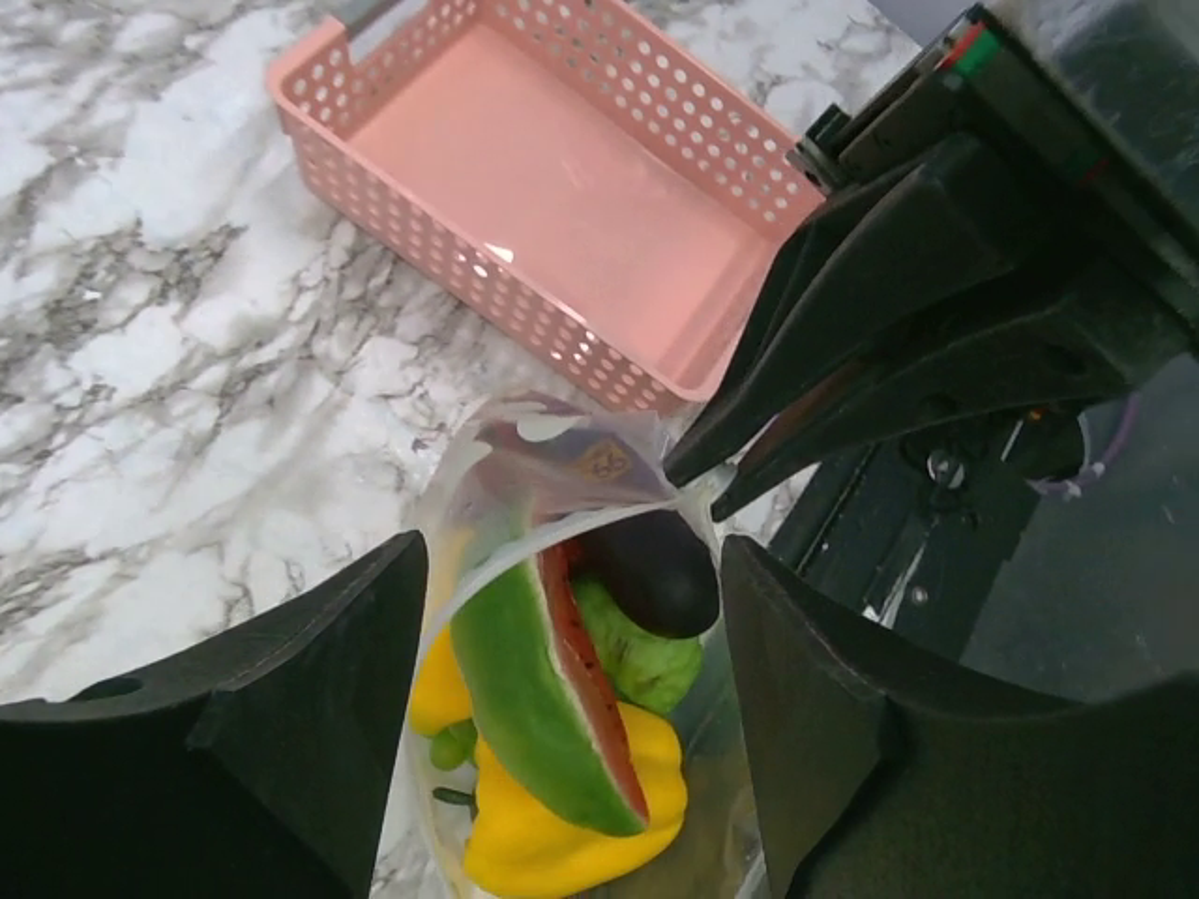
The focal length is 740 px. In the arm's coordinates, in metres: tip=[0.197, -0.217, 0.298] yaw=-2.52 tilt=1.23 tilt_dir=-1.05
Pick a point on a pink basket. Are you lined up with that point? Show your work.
Pink basket: at (525, 190)
Spot straight below the gripper: (497, 621)
Gap right in the picture ≈ 0.025 m
Gap up in the picture ≈ 0.312 m
Picture right, in the arm's axes = (cos(yaw), sin(yaw)) = (cos(-2.52), sin(-2.52)) = (-0.813, -0.582)
Picture up, in the arm's axes = (-sin(yaw), cos(yaw)) = (0.582, -0.813)
Move = gap right × picture right + gap up × picture up = 0.025 × (-0.813, -0.582) + 0.312 × (0.582, -0.813) = (0.161, -0.268) m
New position = tip + move = (0.197, -0.217) + (0.161, -0.268) = (0.358, -0.485) m
Distance to move = √(0.161² + (-0.268)²) = 0.313 m
Lined up (within 0.02 m)? 0.313 ≥ 0.02, so no
